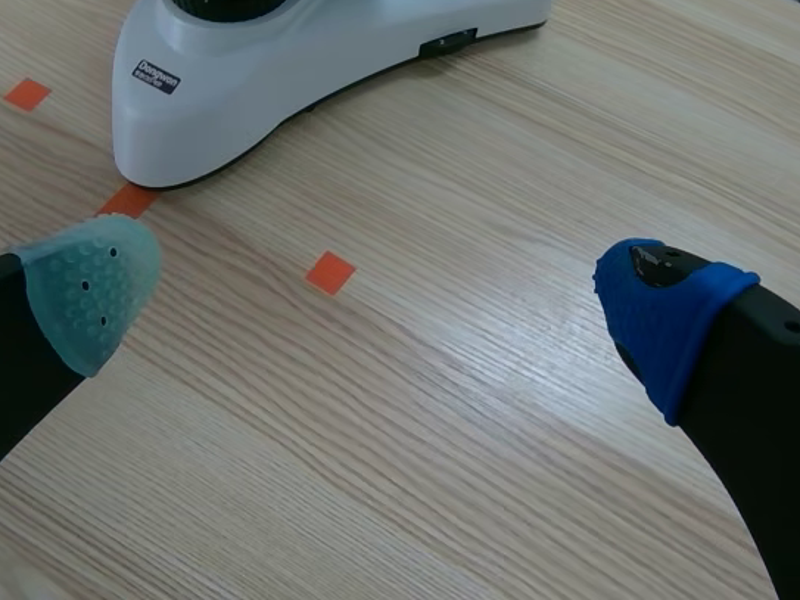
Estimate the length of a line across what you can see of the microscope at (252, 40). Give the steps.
Physical span ≈ 21.3 cm
Endpoints: (118, 40), (478, 40)
Span in pixels = 478 − 118 = 360 px
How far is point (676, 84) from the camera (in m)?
0.397
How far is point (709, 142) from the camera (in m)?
0.375
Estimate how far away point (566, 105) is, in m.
0.378
